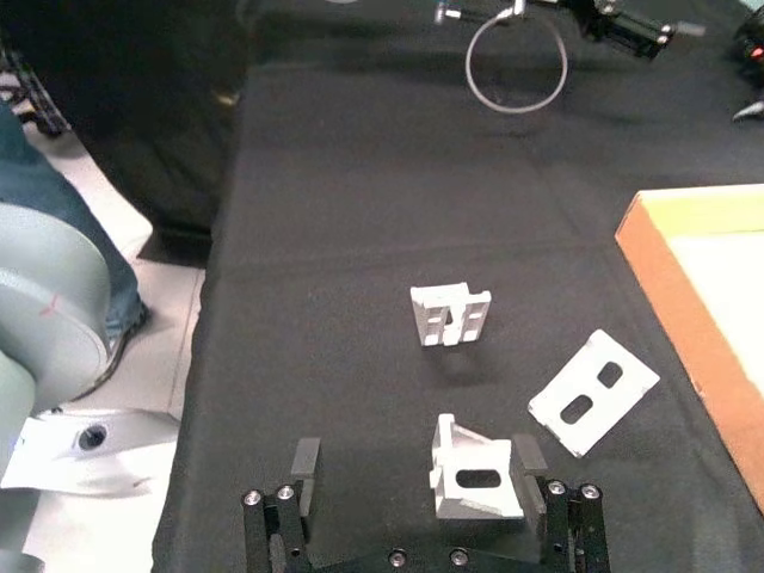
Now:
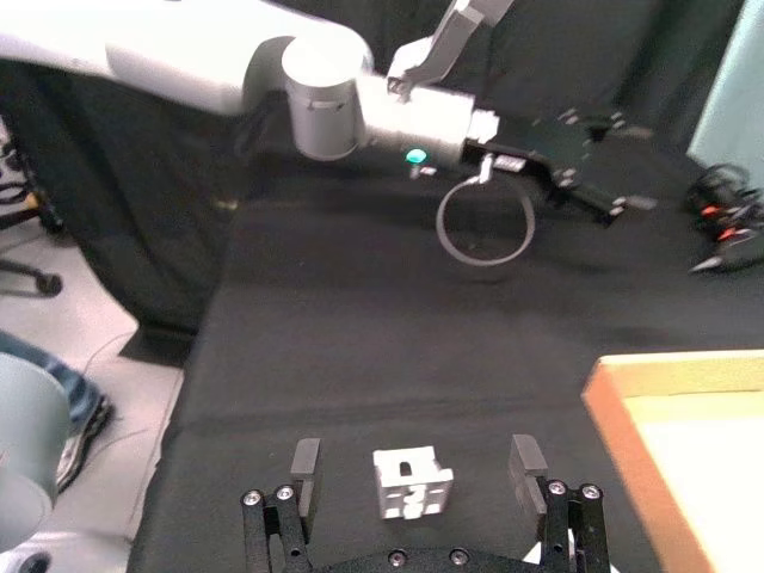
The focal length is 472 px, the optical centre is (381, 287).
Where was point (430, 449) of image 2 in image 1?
[464, 285]
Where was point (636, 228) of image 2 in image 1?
[676, 79]
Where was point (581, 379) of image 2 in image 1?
[616, 221]
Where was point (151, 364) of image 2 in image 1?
[170, 265]
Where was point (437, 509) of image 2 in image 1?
[474, 335]
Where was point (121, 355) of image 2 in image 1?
[139, 257]
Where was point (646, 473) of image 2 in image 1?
[681, 296]
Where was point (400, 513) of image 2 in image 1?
[439, 340]
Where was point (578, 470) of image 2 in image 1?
[609, 303]
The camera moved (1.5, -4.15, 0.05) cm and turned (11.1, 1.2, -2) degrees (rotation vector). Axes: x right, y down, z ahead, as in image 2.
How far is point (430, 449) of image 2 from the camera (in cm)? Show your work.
In image 1: (464, 285)
Lens distortion: small
With the camera's turn undone = (464, 285) rotated by (-11.1, -1.2, 2) degrees = (454, 380)
Shift in y = 380 - 449 = -69 px
Pixels from centre = 380 - 287 = 93 px
Depth = (focal length * move down - pixels from centre * move ahead) / shift = (472 * (-4.15) - 93 * 0.05) / (-69) = (-1958.8 - 4.65) / (-69) = -1963.45 / (-69) = 28.5 cm
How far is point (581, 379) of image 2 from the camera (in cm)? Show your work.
In image 1: (616, 221)
Lens distortion: small
With the camera's turn undone = (616, 221) rotated by (-11.1, -1.2, 2) degrees = (603, 321)
Shift in y = 321 - 379 = -58 px
Pixels from centre = 321 - 287 = 34 px
Depth = (focal length * move down - pixels from centre * move ahead) / shift = (472 * (-4.15) - 34 * 0.05) / (-58) = (-1958.8 - 1.7) / (-58) = -1960.5 / (-58) = 33.8 cm
